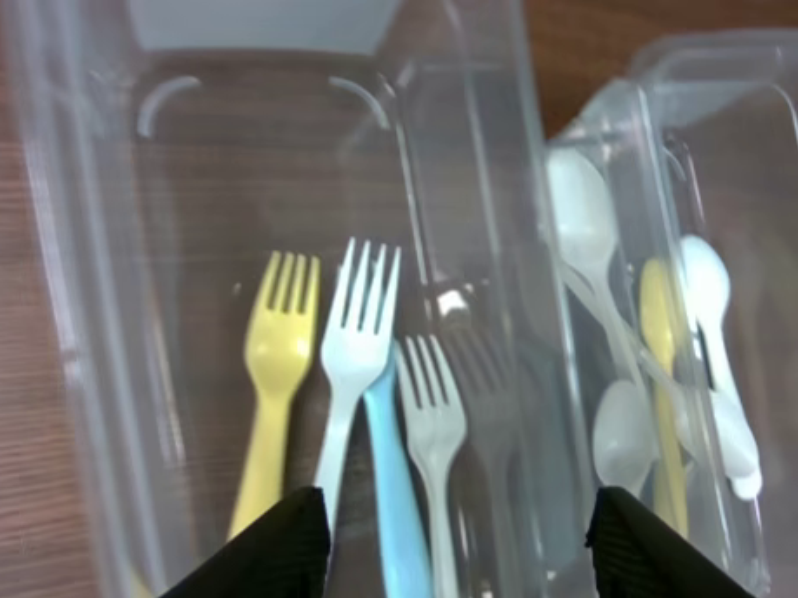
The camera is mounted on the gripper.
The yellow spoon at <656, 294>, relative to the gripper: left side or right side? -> right
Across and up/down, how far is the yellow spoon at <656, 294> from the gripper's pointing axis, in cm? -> 10.4 right and 5.3 down
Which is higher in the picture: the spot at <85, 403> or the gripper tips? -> the spot at <85, 403>
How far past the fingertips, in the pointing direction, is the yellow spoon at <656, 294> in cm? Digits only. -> 21.0
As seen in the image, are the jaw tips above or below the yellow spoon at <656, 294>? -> below
